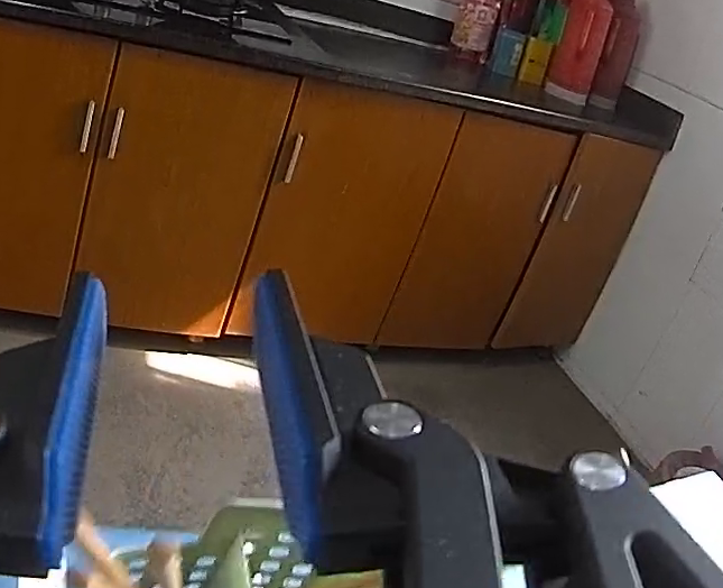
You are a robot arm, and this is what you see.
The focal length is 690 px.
nearest pick (the point at 660,103, the point at 717,484): The point at 717,484.
the point at 237,373 depth estimate: 1.7m.
camera range to the point at 418,95: 1.5m.
the point at 22,263 distance to camera: 1.4m.
the point at 188,52 depth from viewpoint: 1.2m.
the point at 173,14 z-depth: 1.3m.
distance from the point at 237,373 to the point at 22,263: 0.6m.
